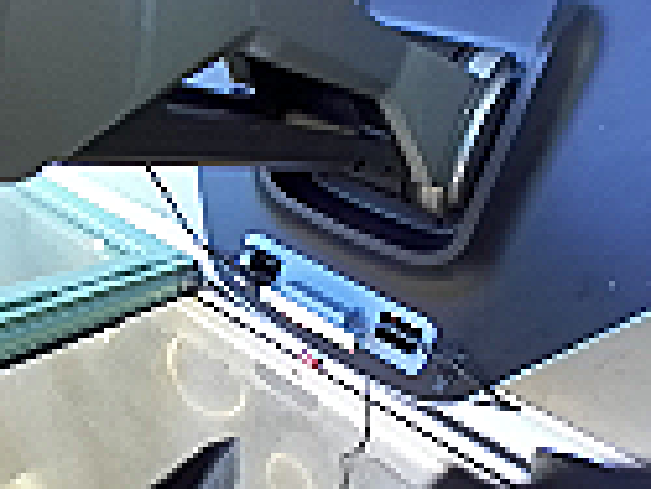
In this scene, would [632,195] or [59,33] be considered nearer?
[59,33]

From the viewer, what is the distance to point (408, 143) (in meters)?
0.285

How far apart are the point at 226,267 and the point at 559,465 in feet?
1.543

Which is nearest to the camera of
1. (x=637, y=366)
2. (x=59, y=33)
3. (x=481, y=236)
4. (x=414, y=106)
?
(x=59, y=33)

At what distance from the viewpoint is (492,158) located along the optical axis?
35.1 centimetres

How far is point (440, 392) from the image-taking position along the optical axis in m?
0.434

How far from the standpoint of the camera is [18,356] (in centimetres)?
72.7

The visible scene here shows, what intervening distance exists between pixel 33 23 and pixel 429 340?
0.396m

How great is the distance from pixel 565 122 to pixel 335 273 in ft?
0.763

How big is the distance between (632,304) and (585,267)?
0.135ft

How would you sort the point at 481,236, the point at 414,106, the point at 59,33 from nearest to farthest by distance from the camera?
the point at 59,33 < the point at 414,106 < the point at 481,236

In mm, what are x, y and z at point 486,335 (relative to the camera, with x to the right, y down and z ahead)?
(139, 79, 408)

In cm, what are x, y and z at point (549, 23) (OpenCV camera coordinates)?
(15.7, -15.6, 33.1)

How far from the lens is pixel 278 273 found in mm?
488

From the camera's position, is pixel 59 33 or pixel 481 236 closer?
pixel 59 33

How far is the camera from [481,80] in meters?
0.322

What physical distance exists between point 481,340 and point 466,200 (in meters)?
0.132

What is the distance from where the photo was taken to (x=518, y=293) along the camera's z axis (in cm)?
38.5

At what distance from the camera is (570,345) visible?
1.257 ft

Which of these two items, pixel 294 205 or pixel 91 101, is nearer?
pixel 91 101

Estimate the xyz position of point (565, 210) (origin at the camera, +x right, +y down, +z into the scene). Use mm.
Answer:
(183, -26, 362)

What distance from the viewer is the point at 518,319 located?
393 millimetres

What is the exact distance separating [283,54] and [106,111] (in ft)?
0.225
